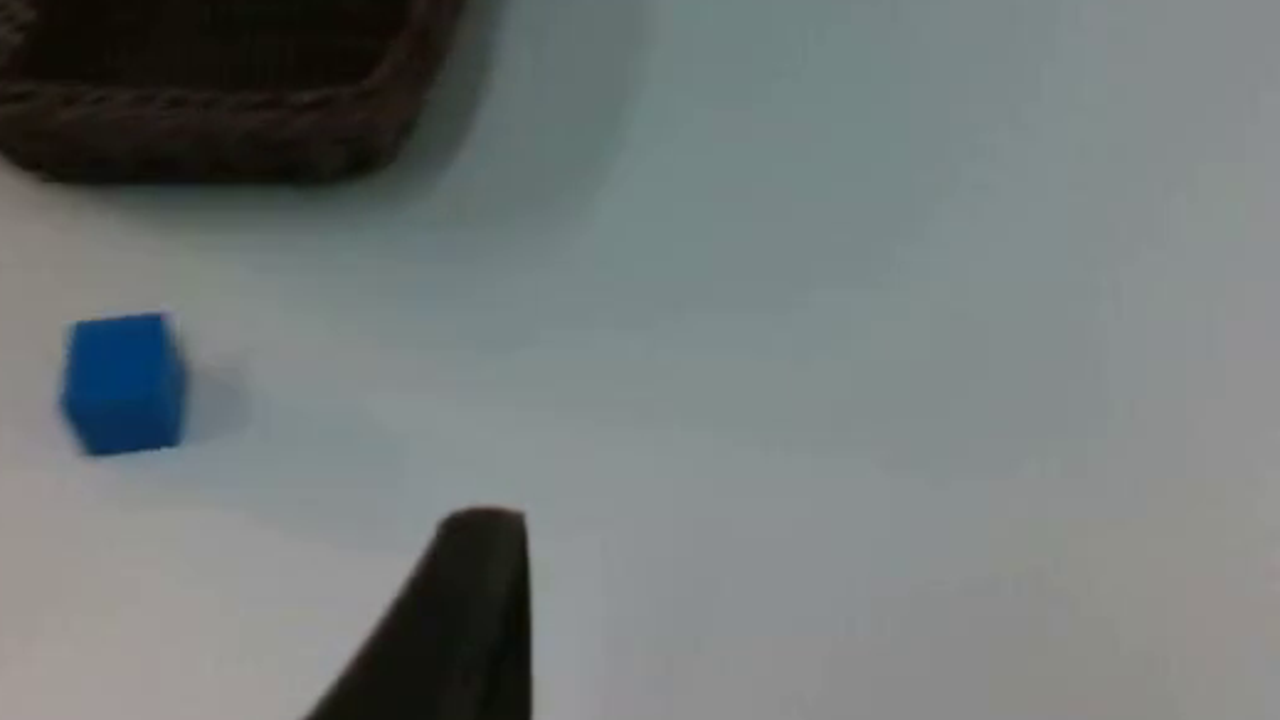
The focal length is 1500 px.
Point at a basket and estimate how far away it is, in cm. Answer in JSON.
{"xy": [114, 3], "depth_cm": 56.3}
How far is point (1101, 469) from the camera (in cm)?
43.5
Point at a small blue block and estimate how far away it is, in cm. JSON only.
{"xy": [127, 378], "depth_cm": 43.6}
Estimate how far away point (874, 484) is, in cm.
43.5
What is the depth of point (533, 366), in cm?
46.6
